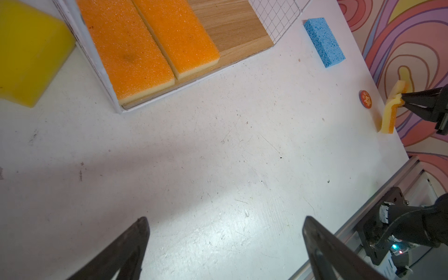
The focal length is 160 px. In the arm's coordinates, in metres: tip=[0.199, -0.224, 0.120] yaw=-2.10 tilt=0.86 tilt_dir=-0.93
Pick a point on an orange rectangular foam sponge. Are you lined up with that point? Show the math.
Orange rectangular foam sponge: pixel (189, 49)
Spot straight below the gripper: (186, 209)
Error right in the image ≈ -0.017 m
Error up in the image ≈ 0.187 m
Image right, in the arm's axes = (cos(yaw), sin(yaw)) = (cos(-2.10), sin(-2.10)) = (-0.505, -0.863)
Image up, in the arm's axes = (-sin(yaw), cos(yaw)) = (0.863, -0.505)
Move = error right · image right + error up · image up = -0.017 · (-0.505, -0.863) + 0.187 · (0.863, -0.505) = (0.170, -0.080) m
New position = tip + move = (0.199, -0.224) + (0.170, -0.080) = (0.369, -0.304) m
Distance to move = √(0.170² + (-0.080)²) = 0.188 m
Lined up (within 0.02 m)? 0.188 ≥ 0.02, so no
